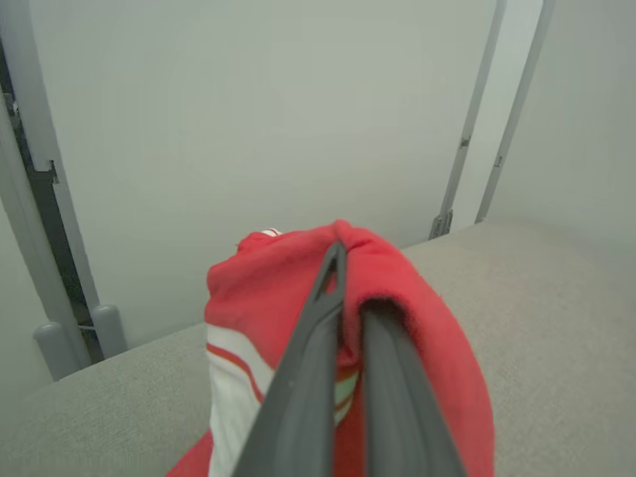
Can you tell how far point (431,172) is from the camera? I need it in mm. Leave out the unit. 1007
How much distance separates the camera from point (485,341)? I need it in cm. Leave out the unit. 37.6
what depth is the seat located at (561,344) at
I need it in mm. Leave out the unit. 374
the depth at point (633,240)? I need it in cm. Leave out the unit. 69.2
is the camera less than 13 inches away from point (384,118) no
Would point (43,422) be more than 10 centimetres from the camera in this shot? yes
